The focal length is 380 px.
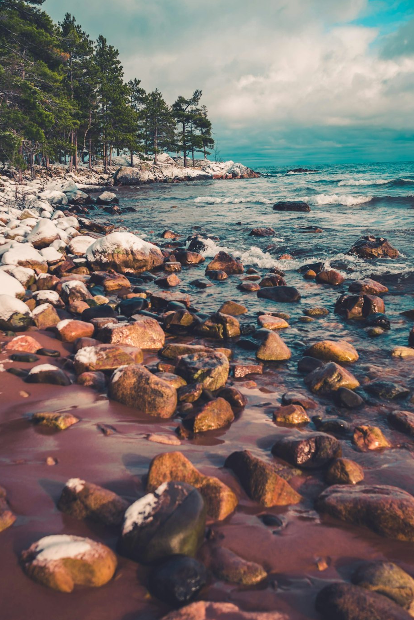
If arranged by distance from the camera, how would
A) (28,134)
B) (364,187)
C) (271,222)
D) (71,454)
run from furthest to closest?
(364,187) → (28,134) → (271,222) → (71,454)

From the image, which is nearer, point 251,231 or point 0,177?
point 251,231

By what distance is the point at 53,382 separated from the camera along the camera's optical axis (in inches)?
148

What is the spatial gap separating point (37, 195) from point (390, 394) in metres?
23.3

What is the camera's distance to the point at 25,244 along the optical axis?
28.9ft

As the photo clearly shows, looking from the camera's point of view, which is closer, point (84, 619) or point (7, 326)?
point (84, 619)

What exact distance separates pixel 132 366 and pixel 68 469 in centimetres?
129

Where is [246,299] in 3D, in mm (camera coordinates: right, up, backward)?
(791, 207, -7463)

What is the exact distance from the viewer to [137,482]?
2512 mm

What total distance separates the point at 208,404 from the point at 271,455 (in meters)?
0.72

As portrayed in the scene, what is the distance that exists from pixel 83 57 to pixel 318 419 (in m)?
49.4

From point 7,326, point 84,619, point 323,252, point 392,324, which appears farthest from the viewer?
point 323,252

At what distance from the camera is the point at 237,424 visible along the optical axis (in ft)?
11.4

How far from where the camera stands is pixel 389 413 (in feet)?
12.3

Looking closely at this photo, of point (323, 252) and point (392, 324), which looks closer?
point (392, 324)

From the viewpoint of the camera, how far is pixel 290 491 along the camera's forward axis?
2.55m

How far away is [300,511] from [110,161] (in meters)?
54.3

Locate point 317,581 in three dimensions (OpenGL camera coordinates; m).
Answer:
(0.55, -1.36, -1.92)

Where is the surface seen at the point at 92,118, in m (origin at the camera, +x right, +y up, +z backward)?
(-13.35, 22.41, -43.36)

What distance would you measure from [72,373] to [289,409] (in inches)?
91.5

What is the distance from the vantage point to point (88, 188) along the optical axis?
123ft

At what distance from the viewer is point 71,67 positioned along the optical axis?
3928 cm

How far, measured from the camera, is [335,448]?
2.92 m
